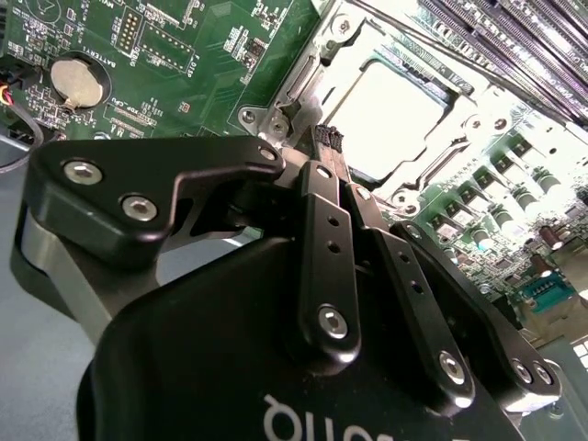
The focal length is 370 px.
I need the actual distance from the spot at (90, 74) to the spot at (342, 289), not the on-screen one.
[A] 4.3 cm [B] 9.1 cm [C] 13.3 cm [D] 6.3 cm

C

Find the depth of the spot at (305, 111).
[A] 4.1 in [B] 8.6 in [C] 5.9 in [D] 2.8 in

C

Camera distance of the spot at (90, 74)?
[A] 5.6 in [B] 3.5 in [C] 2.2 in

A

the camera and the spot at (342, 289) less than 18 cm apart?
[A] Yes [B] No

A

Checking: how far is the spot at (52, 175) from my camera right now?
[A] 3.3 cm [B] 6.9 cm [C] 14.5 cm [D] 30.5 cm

B

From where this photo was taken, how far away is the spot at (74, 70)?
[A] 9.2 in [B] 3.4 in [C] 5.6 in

C

